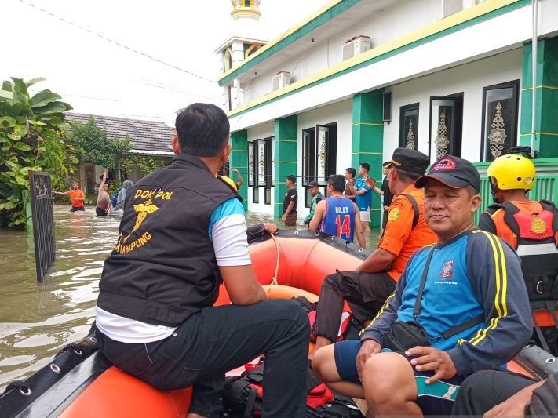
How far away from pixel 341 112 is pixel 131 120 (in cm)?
1880

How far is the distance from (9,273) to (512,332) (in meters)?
6.56

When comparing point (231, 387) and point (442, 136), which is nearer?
point (231, 387)

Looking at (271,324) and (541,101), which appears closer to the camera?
(271,324)

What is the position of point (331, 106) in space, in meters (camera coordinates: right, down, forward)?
(1.47, -2.87, 11.60)

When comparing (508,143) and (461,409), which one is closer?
(461,409)

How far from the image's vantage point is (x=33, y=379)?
1452 millimetres

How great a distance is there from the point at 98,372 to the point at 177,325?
359 mm

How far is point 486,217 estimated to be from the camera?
235 cm

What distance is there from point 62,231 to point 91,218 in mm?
3114

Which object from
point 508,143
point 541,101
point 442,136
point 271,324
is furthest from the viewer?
point 442,136

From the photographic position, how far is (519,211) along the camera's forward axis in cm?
227

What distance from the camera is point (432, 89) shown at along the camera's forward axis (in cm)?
827

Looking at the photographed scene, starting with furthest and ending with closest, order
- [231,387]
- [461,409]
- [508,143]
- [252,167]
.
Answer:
[252,167] → [508,143] → [231,387] → [461,409]

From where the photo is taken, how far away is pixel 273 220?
12.8 meters

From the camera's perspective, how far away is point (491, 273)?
4.81 ft

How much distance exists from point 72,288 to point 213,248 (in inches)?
172

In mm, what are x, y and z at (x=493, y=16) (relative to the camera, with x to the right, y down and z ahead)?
(3217, -2900, 6247)

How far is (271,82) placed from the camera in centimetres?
1513

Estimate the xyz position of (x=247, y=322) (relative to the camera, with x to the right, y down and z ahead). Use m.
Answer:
(-0.12, 0.43, 1.57)

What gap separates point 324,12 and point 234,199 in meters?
10.1

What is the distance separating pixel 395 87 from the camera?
9.15 metres

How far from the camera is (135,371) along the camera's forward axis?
5.01ft
